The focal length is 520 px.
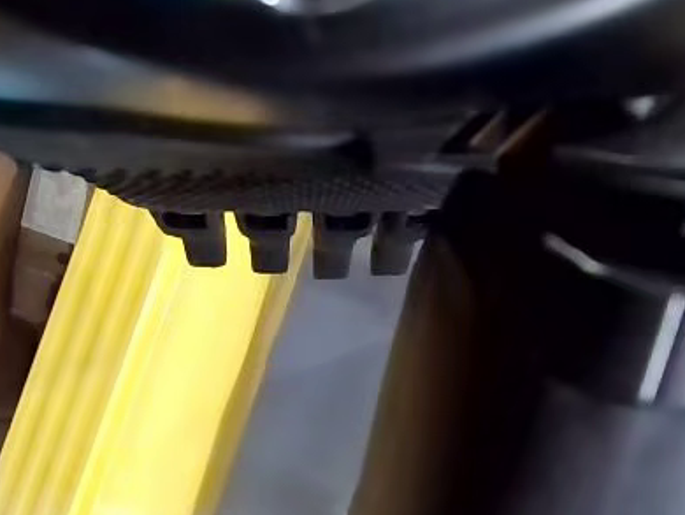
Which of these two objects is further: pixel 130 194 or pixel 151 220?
pixel 151 220

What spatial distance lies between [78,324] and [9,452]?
0.07 m

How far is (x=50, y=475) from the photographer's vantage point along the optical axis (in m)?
0.22

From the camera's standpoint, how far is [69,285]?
23.5 centimetres

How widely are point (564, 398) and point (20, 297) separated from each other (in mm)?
573

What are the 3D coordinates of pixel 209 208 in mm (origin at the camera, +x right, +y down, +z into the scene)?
(-22, -8, 88)

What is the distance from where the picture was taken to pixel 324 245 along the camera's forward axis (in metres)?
0.13

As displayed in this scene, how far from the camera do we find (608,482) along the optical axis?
0.135ft

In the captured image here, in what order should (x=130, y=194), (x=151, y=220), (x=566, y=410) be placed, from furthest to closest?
1. (x=151, y=220)
2. (x=130, y=194)
3. (x=566, y=410)

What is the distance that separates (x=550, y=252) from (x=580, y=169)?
1.1 cm

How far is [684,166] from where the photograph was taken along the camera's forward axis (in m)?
0.05

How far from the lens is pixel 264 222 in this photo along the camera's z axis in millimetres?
124

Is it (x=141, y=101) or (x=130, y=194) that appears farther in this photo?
(x=130, y=194)

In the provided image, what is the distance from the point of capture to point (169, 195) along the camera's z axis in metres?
0.08

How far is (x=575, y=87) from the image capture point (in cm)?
4.9

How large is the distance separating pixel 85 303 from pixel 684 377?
0.787 ft

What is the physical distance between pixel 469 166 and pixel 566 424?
2.8 centimetres

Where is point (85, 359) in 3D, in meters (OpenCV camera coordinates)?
(-0.119, 0.047, 0.230)

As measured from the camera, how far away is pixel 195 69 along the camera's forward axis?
0.153 ft

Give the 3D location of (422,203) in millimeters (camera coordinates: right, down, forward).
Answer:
(11, -7, 77)

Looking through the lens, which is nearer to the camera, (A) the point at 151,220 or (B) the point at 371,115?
(B) the point at 371,115

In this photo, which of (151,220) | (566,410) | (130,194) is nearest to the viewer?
(566,410)
